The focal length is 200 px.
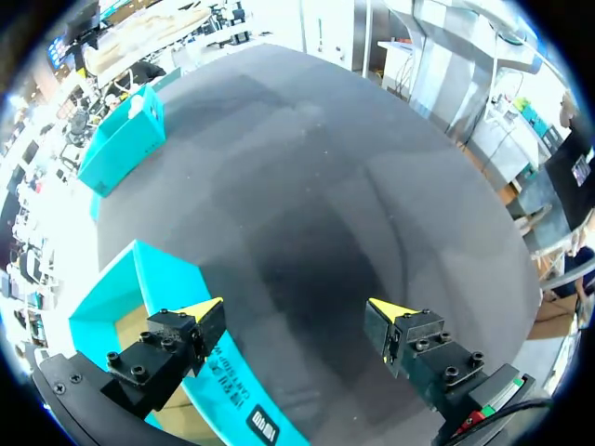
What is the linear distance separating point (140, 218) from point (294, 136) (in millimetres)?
397

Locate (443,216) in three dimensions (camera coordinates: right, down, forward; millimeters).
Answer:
(274, -19, 289)

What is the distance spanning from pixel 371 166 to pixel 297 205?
0.527ft

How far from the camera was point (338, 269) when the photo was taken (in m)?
0.277

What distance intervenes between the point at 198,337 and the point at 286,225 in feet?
0.811

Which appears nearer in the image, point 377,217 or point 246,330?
point 246,330

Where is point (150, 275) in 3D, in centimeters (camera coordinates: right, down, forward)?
(-15.7, 5.2, 16.5)

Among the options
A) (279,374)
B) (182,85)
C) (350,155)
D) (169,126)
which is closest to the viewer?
(279,374)

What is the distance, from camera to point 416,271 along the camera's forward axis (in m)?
0.262

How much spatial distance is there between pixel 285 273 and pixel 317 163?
0.205 m

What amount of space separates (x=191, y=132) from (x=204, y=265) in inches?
14.91

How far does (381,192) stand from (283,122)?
27.1 centimetres

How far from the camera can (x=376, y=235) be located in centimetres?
29.0

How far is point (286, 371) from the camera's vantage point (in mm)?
228

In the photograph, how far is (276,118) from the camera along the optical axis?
16.37 inches

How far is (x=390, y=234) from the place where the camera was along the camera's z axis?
11.36 inches

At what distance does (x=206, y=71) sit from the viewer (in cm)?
65.0

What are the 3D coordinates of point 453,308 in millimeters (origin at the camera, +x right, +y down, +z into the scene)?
(263, 135, 229)

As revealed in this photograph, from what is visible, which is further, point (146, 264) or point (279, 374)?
point (279, 374)

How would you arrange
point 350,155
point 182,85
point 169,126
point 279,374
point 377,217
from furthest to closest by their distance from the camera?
point 182,85 → point 169,126 → point 350,155 → point 377,217 → point 279,374

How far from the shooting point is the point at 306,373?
22.4cm

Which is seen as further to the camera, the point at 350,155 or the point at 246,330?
the point at 350,155

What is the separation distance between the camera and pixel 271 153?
37.1 cm
